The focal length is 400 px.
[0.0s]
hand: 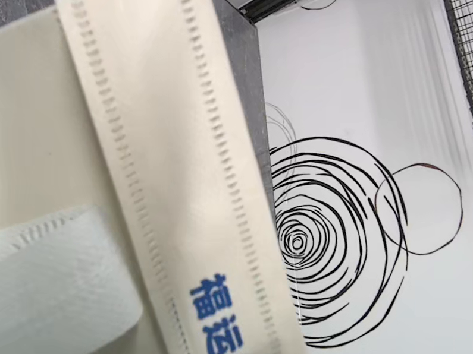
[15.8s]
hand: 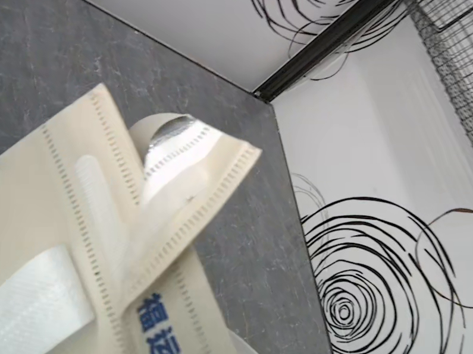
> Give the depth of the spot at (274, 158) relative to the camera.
0.741 m
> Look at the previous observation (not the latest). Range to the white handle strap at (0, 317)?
0.089 m
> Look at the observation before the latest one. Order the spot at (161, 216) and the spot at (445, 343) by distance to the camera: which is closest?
the spot at (161, 216)
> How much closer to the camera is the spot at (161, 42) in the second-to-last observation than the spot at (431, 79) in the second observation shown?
0.563 m
